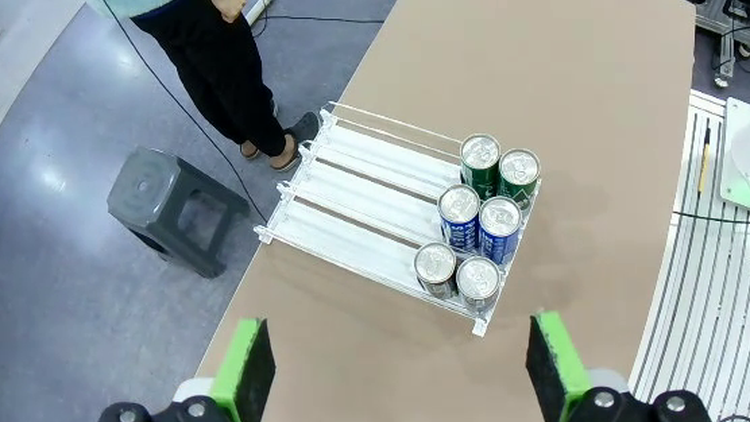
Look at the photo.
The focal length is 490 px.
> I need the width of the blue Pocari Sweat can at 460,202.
About 0.044m.
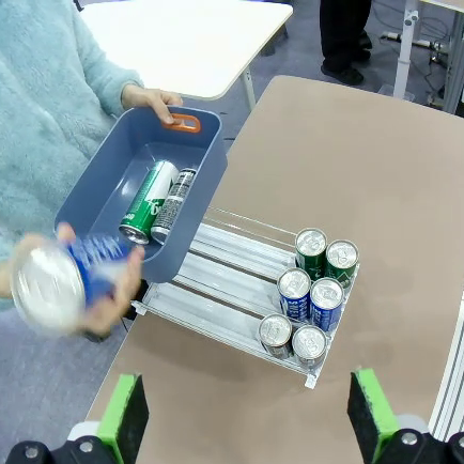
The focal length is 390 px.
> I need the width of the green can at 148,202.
About 0.042m.
